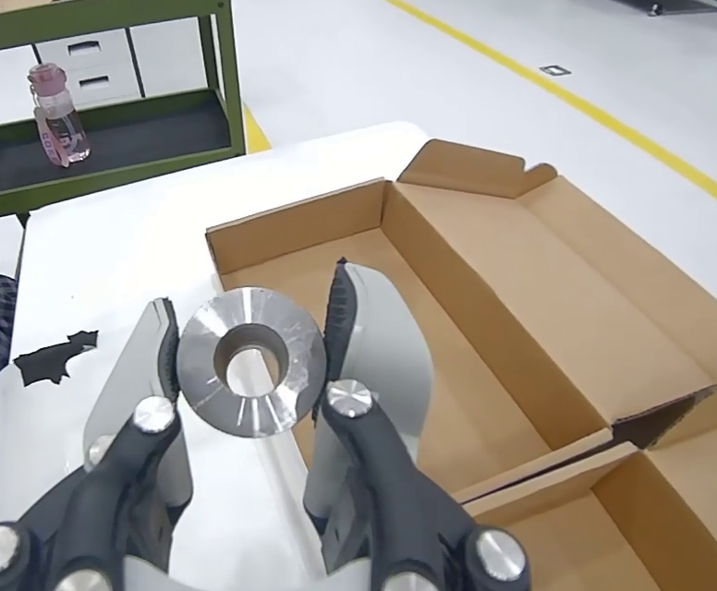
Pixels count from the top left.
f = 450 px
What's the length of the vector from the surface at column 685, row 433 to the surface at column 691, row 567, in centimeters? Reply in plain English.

From the surface at column 685, row 433 to the surface at column 691, row 567 it is 8.3 centimetres.

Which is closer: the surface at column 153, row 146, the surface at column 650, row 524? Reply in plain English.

Between the surface at column 650, row 524 and the surface at column 153, row 146, the nearer to the camera turns out to be the surface at column 650, row 524.

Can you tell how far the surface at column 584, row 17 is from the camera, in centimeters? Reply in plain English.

The distance between the camera and the surface at column 584, row 17 comes out to 268.1 centimetres.

